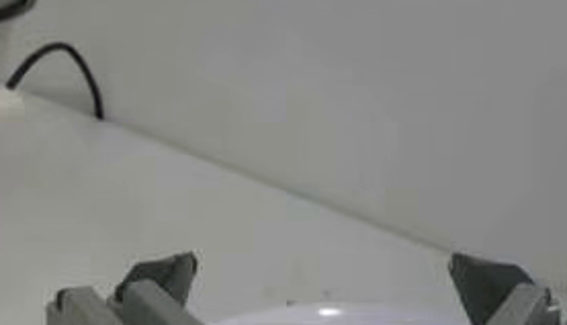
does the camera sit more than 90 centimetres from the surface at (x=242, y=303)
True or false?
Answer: false
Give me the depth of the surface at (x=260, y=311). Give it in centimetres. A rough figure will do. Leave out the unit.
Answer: 37
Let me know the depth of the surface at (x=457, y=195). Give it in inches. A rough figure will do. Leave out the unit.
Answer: 20
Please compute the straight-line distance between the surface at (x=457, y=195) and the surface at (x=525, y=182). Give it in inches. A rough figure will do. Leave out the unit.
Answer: 2
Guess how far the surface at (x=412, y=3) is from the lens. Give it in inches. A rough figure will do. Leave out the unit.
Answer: 19
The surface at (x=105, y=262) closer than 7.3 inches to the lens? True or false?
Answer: false
